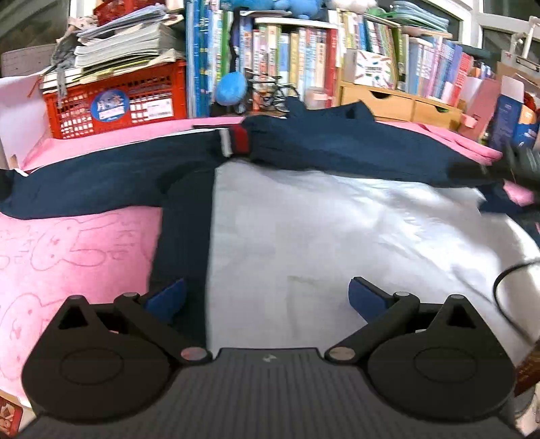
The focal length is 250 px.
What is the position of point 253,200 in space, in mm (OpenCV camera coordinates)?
(-13, -16, 219)

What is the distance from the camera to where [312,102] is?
0.558m

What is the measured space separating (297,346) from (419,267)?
0.105 meters

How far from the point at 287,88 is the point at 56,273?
0.577 metres

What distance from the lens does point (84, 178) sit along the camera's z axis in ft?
0.843

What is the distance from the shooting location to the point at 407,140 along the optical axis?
341mm

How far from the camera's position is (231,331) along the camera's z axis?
0.392 ft

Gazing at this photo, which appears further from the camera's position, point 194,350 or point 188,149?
point 188,149

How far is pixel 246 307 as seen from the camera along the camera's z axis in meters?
0.132

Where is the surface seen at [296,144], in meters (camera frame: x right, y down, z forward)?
(0.032, -0.087, 0.285)

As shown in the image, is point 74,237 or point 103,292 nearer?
point 103,292

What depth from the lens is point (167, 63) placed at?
1.361ft

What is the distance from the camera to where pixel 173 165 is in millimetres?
257

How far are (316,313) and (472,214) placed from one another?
231 millimetres

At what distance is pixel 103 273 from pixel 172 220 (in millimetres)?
69

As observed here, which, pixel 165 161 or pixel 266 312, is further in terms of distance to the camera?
pixel 165 161

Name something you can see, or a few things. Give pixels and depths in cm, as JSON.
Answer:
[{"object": "pink blanket", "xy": [68, 243], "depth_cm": 17.4}, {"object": "blue ball", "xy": [231, 91], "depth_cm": 47.1}, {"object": "wooden drawer box", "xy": [398, 101], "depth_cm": 56.6}, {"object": "toy bicycle", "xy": [273, 93], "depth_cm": 54.1}, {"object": "red crate", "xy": [115, 98], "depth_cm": 43.1}]

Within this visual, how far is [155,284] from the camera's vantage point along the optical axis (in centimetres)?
14.2
